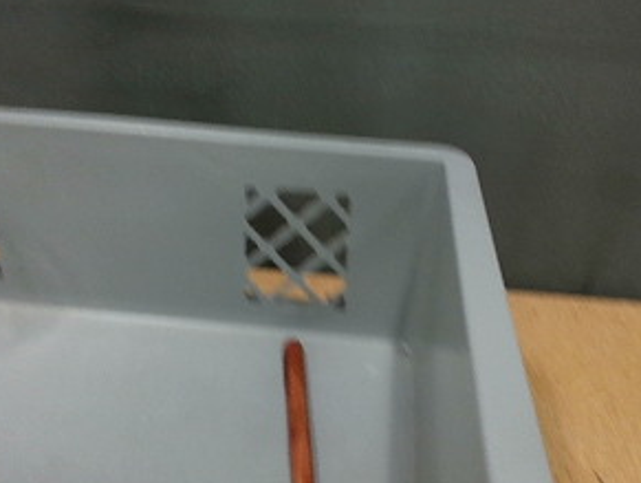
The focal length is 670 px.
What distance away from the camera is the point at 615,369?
470 millimetres

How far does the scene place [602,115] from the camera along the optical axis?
0.502m

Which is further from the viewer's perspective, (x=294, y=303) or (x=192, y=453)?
(x=294, y=303)

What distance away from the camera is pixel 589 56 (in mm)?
484

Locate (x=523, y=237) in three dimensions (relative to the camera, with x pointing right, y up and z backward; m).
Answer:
(0.167, 0.004, -0.551)

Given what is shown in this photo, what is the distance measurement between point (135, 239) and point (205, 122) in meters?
0.158

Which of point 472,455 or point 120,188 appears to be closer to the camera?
point 472,455

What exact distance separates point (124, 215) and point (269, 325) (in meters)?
0.108

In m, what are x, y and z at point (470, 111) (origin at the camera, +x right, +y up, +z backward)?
(0.114, 0.099, -0.510)

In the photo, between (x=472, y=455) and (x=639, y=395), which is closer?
(x=472, y=455)

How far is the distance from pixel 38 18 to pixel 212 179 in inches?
9.33

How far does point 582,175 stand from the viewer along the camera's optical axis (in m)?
0.523

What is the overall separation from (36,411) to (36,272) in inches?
4.05

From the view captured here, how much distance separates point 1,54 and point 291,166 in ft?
0.959

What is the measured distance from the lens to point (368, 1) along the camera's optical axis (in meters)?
0.481

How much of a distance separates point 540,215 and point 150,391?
0.338 meters

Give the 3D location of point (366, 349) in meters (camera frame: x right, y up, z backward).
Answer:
(0.028, -0.065, -0.402)

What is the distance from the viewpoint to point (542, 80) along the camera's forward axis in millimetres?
494

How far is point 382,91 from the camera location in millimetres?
509

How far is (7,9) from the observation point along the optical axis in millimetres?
508

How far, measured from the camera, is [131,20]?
19.70 inches

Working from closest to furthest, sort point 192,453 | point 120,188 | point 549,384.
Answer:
point 192,453
point 120,188
point 549,384

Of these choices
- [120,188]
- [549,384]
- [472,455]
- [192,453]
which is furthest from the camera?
[549,384]
